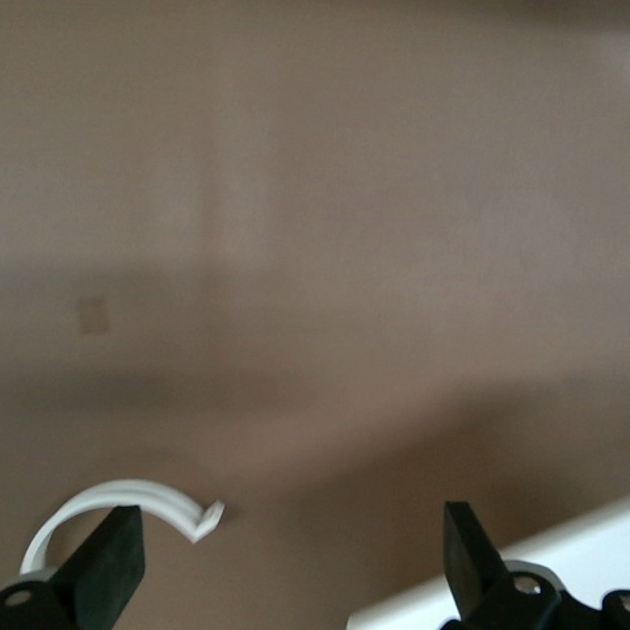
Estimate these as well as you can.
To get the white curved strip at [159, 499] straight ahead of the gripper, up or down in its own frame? Down.
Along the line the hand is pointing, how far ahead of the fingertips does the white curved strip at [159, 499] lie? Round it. 25 centimetres.
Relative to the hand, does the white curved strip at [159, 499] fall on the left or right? Left.
